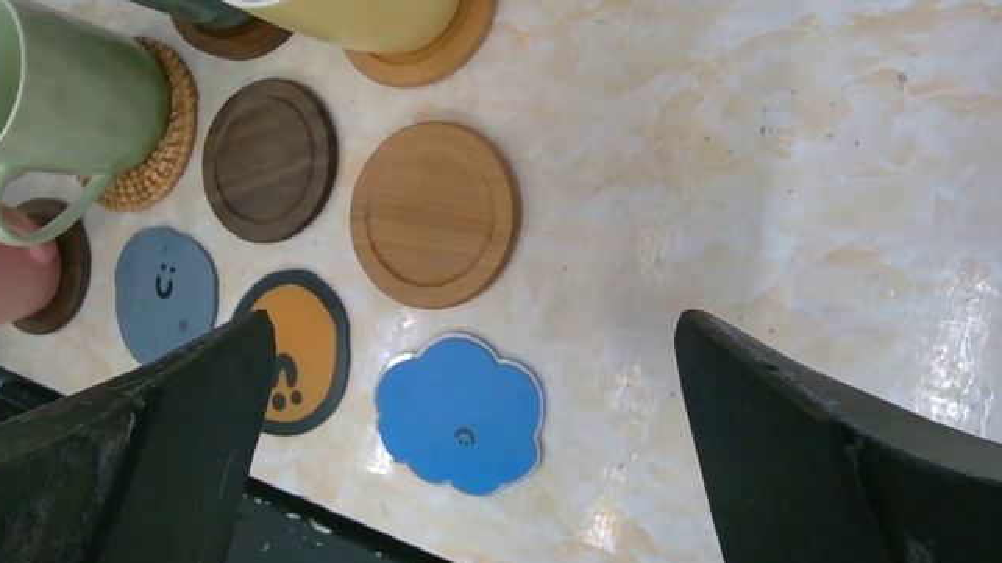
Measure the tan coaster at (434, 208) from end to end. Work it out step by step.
Real size ~ 8.9 cm
Opposite edges: (434, 122), (434, 308)
Size in the image = 308 - 122 = 186 px
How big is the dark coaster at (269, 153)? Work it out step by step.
Real size ~ 8.8 cm
Opposite edges: (270, 80), (270, 242)
Size in the image = 242 - 80 = 162 px
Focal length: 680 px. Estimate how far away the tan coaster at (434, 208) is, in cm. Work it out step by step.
Depth = focal length * real size / size in the image = 680 * 8.9 / 186 = 32.5 cm
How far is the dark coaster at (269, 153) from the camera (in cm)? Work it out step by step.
Depth = focal length * real size / size in the image = 680 * 8.8 / 162 = 36.9 cm
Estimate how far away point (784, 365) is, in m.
0.107
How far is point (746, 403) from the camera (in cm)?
10.9
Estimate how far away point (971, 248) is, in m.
0.244
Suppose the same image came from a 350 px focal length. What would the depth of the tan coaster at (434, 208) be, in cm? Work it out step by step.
Depth = focal length * real size / size in the image = 350 * 8.9 / 186 = 16.7 cm
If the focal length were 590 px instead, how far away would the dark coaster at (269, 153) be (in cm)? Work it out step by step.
Depth = focal length * real size / size in the image = 590 * 8.8 / 162 = 32.0 cm
